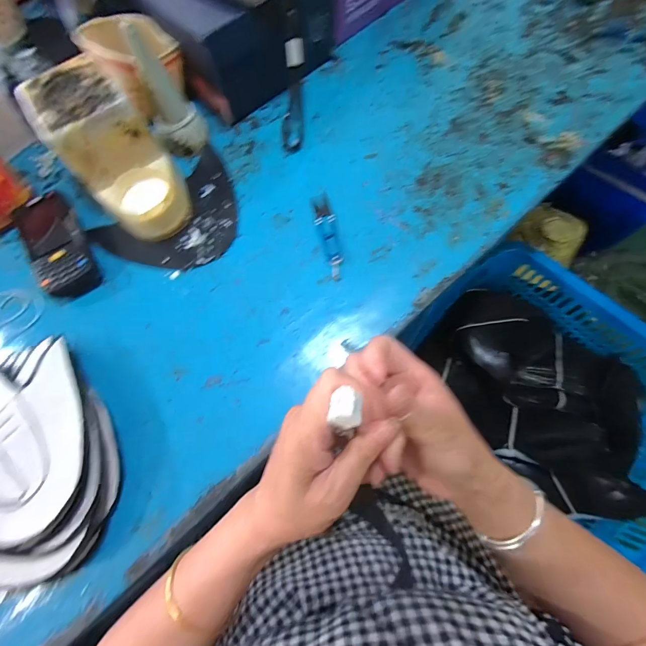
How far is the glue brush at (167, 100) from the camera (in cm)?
42.4
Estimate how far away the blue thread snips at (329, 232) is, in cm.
41.8
